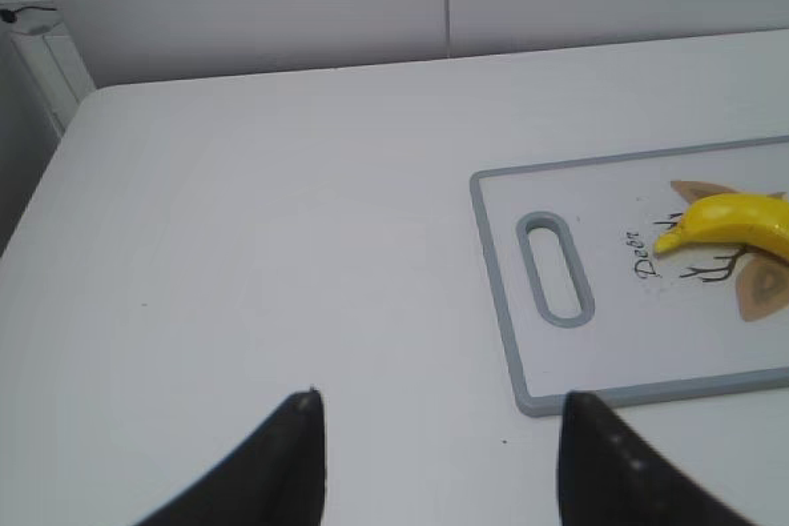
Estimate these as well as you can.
range to the banana from gripper tips (cm)	41.1
